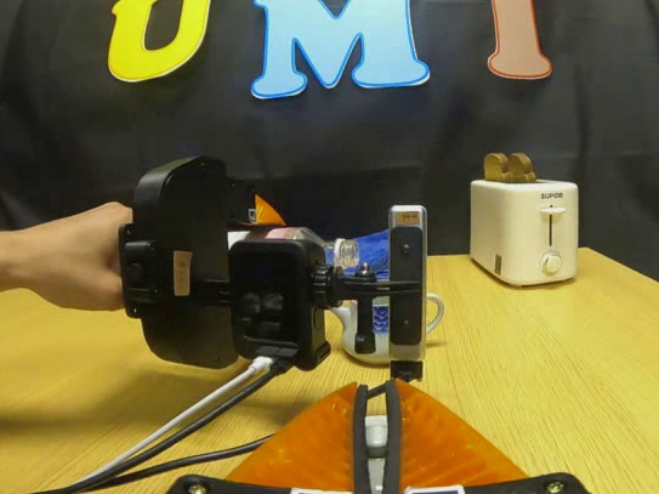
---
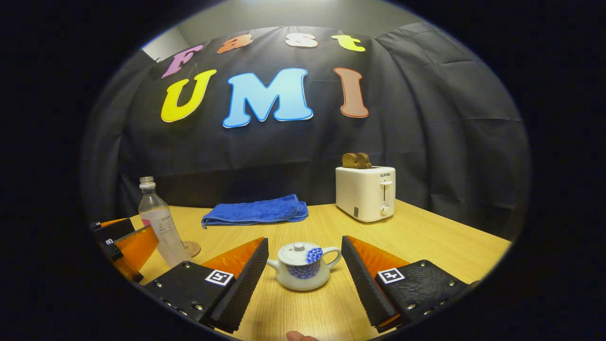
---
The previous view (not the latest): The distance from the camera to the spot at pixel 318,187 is 0.75 meters.
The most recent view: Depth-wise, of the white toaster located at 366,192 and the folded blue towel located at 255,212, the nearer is the white toaster.
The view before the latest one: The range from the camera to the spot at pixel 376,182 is 0.73 meters.
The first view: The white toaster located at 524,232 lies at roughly 0.49 meters from the camera.
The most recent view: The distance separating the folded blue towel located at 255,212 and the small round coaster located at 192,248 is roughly 0.24 meters.
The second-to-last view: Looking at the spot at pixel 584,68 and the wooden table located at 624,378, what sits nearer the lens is the wooden table located at 624,378.
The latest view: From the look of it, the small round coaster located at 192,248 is 0.24 meters from the camera.
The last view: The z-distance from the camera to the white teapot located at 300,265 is 0.15 meters.
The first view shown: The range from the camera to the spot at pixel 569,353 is 0.31 meters.
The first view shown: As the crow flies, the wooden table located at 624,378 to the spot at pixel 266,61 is 0.81 meters.
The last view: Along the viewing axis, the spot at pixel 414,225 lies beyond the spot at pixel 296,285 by 0.16 meters.
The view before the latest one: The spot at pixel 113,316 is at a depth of 0.51 meters.
